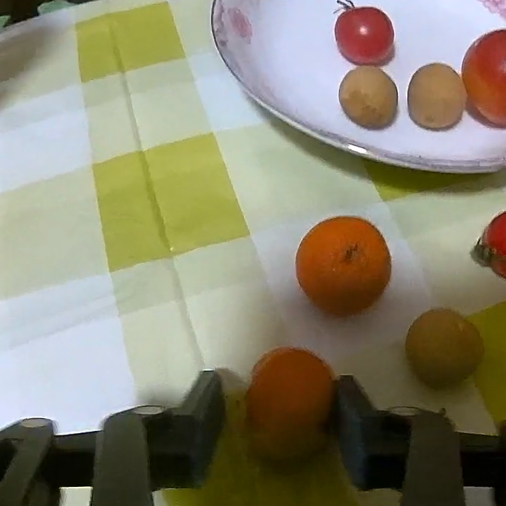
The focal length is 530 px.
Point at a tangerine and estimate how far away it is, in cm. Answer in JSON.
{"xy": [343, 264], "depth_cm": 17.1}
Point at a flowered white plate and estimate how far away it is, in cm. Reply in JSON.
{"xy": [276, 8], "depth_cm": 25.6}
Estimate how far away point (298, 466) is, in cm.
16.2
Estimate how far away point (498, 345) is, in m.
0.185
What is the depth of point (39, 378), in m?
0.171
